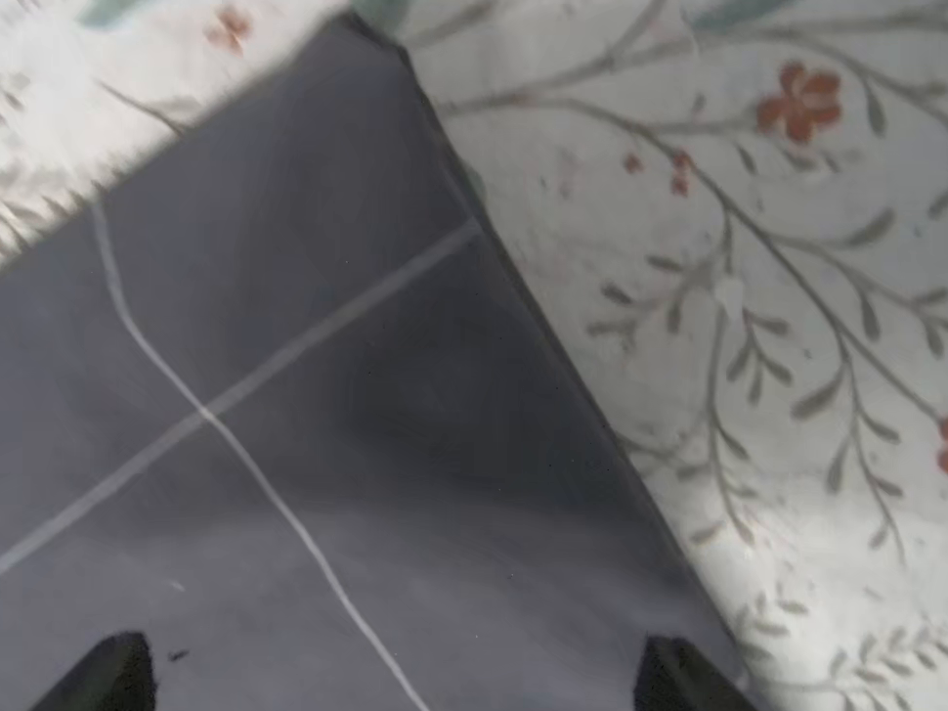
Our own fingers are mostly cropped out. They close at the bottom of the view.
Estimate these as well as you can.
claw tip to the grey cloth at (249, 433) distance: 3 inches
